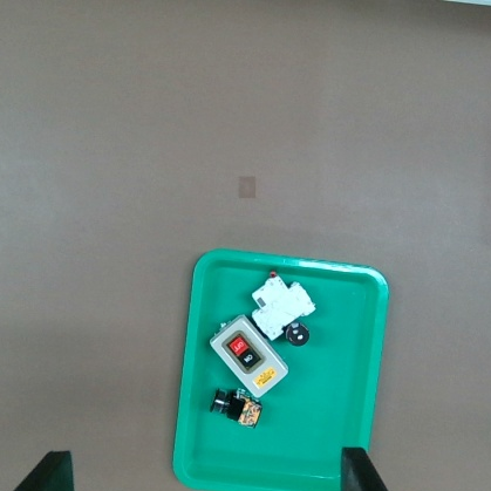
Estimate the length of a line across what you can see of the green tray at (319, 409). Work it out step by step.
True size ≈ 25.9 cm
Edge pixels: (184, 366), (375, 388)
Apparent size = √((375 - 184)² + (388 - 366)²) = 192 px
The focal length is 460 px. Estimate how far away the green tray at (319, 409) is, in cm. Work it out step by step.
Depth = focal length × true size / apparent size = 460 × 25.9 / 192 = 62.1 cm
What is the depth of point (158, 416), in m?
0.640
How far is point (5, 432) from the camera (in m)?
0.640
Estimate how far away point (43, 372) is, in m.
0.635
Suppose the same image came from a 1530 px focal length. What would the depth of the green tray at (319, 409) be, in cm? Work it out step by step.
Depth = focal length × true size / apparent size = 1530 × 25.9 / 192 = 206.4 cm
